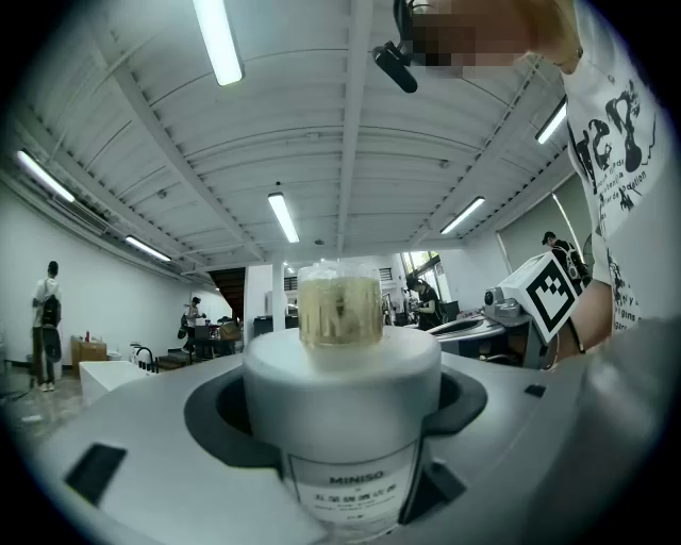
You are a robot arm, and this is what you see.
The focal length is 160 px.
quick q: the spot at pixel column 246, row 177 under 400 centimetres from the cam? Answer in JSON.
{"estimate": true}
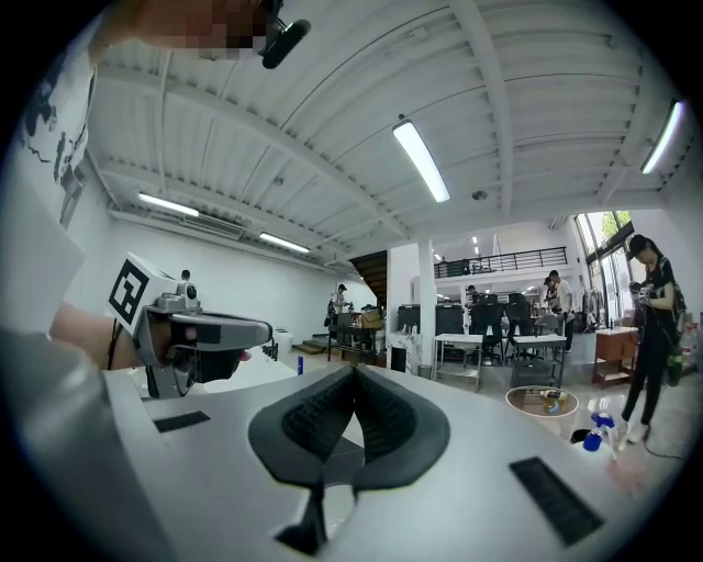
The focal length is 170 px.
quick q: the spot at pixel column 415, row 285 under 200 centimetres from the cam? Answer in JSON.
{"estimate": false}
